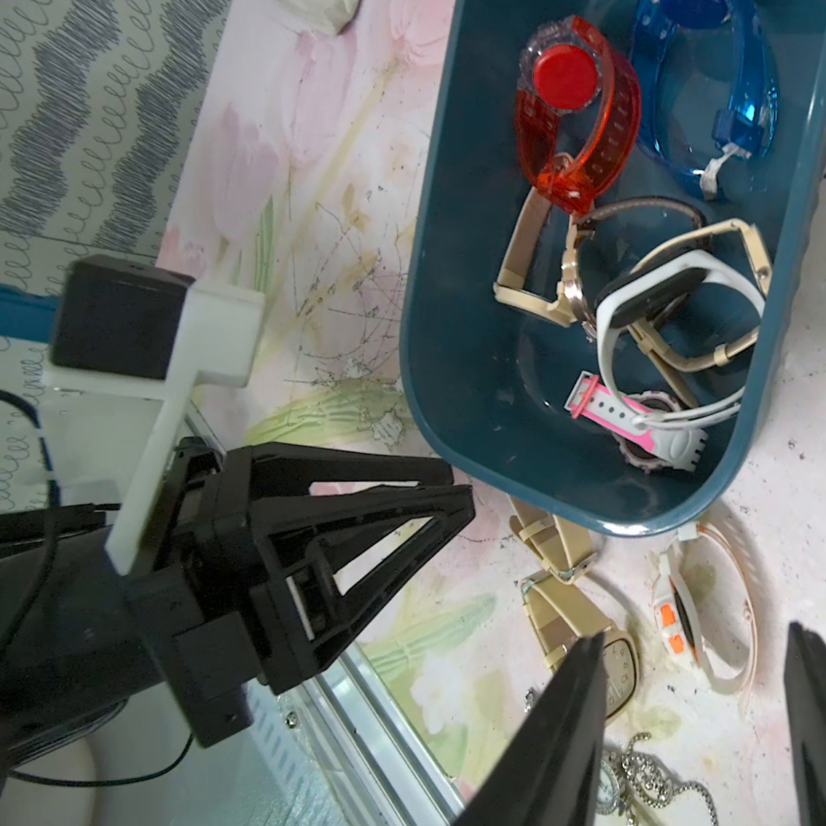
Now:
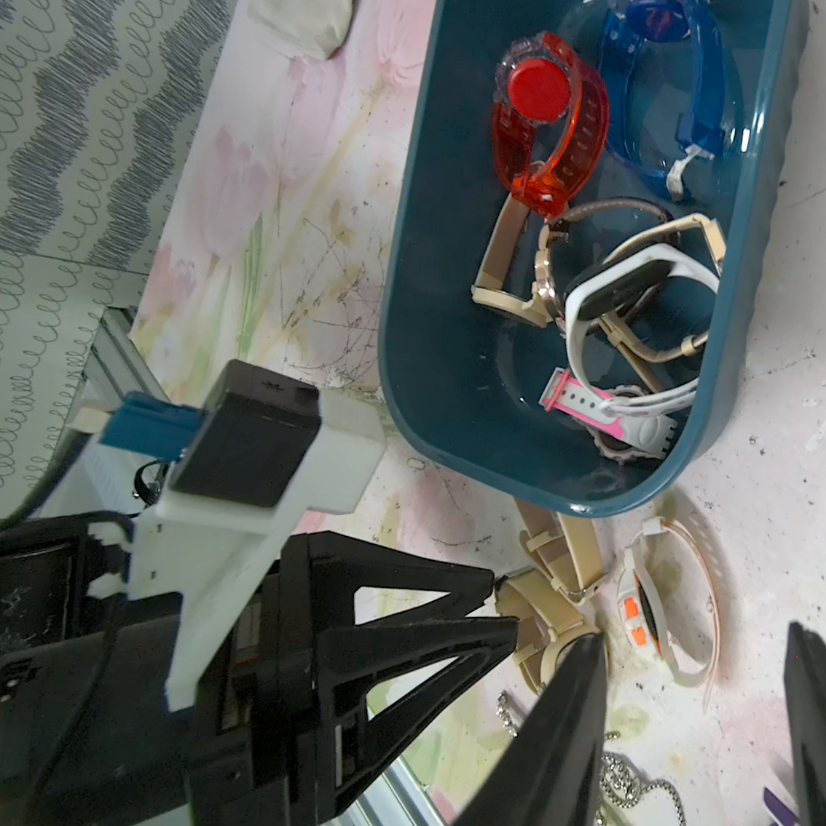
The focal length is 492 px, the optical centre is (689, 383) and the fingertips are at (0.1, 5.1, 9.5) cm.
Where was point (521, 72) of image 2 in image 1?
[548, 59]
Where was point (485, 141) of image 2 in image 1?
[508, 130]
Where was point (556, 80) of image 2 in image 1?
[584, 68]
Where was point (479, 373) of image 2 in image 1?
[501, 374]
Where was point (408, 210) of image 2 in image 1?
[430, 199]
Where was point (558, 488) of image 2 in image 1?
[587, 500]
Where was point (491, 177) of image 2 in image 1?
[513, 168]
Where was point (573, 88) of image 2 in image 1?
[603, 78]
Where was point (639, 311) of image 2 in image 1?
[669, 315]
